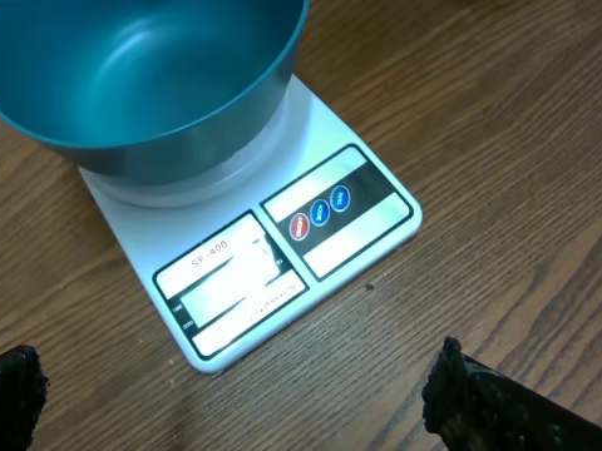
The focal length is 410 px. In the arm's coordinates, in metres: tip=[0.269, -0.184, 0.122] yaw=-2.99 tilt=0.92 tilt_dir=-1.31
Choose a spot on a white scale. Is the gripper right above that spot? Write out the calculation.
White scale: at (246, 238)
Where the gripper would land: (277, 400)
Gap right in the picture ≈ -0.013 m
Gap up in the picture ≈ 0.083 m
Picture right, in the arm's axes = (cos(yaw), sin(yaw)) = (cos(-2.99), sin(-2.99)) = (-0.989, -0.151)
Picture up, in the arm's axes = (-sin(yaw), cos(yaw)) = (0.151, -0.989)
Move = gap right × picture right + gap up × picture up = -0.013 × (-0.989, -0.151) + 0.083 × (0.151, -0.989) = (0.025, -0.080) m
Goal = tip + move = (0.269, -0.184) + (0.025, -0.080) = (0.294, -0.264) m
Distance to move = √(0.025² + (-0.080)²) = 0.084 m
Lined up (within 0.02 m)? 0.084 ≥ 0.02, so no
